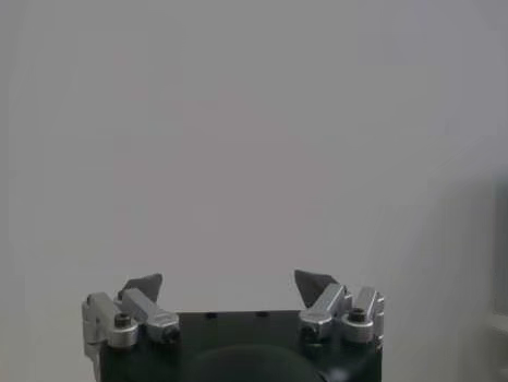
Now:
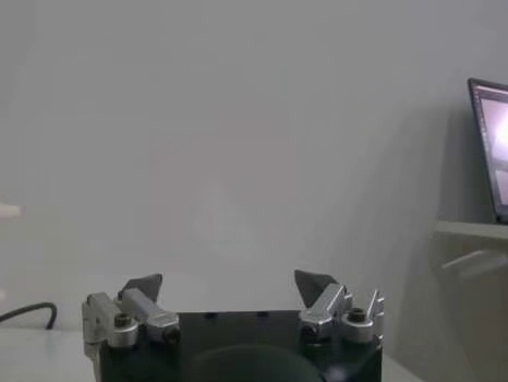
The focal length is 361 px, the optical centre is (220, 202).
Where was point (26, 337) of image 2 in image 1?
out of view
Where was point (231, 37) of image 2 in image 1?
[253, 116]
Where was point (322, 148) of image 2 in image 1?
[352, 230]
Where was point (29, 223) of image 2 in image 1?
[42, 310]
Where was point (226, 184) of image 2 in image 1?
[247, 270]
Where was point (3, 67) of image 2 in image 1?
[27, 152]
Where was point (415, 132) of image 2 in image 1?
[459, 210]
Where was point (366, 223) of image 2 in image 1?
[406, 313]
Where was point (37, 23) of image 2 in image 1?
[61, 110]
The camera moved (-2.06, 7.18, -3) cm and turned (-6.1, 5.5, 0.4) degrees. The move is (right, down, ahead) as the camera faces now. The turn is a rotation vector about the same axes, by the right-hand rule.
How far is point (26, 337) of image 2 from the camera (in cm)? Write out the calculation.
In image 1: out of view, so can't triangulate
Depth: about 48.3 cm
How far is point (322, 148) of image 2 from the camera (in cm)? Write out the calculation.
In image 1: (352, 230)
Lens distortion: small
Without the rotation = (352, 230) rotated by (6.1, -5.5, -0.4) degrees = (314, 190)
Parallax in y = 190 - 148 = 42 px
Pixels from centre = 190 - 202 = -12 px
Depth = (focal length * move down - pixels from centre * move ahead) / parallax = (361 * 7.18 - (-12) * (-3)) / 42 = (2591.98 - 36) / 42 = 2555.98 / 42 = 60.9 cm
